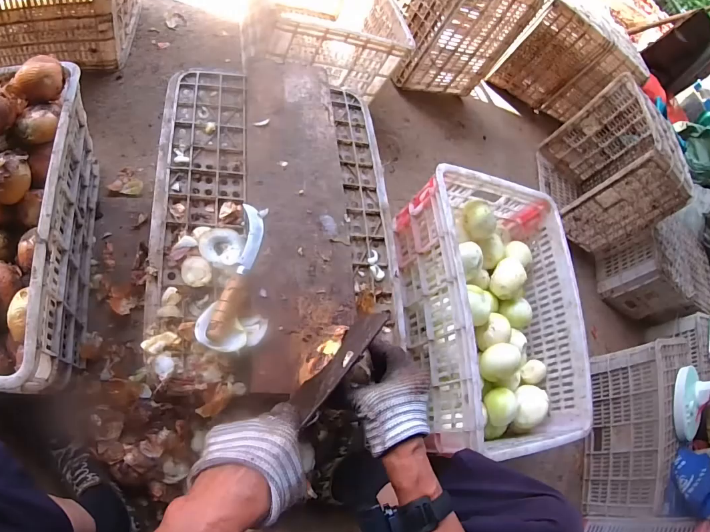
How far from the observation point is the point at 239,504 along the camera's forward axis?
260 mm

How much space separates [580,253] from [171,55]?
146.6 cm

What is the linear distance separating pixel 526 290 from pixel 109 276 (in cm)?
89.4

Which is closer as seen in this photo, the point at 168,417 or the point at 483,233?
the point at 168,417

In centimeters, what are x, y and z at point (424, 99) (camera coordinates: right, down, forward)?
(24.2, -51.9, 122.2)

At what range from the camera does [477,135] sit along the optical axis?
1280 mm

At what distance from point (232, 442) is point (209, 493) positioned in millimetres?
48

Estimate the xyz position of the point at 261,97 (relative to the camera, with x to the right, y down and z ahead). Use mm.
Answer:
(-132, -261, 585)

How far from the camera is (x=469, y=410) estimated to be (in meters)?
0.59

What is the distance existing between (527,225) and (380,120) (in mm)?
486

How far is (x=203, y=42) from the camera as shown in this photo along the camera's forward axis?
3.199ft

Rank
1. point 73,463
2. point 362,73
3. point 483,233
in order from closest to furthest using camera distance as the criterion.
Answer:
point 73,463 → point 483,233 → point 362,73

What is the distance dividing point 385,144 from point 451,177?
38.2cm

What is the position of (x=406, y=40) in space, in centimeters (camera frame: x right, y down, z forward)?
(14.9, -51.9, 85.7)

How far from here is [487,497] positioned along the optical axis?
0.40 metres

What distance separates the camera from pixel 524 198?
2.733 feet

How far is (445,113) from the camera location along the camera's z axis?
1247 mm

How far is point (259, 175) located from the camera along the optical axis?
1.768 feet

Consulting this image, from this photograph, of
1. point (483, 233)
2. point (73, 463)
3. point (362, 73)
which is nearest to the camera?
point (73, 463)

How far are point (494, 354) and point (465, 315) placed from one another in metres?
0.16

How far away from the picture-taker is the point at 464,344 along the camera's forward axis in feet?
2.04
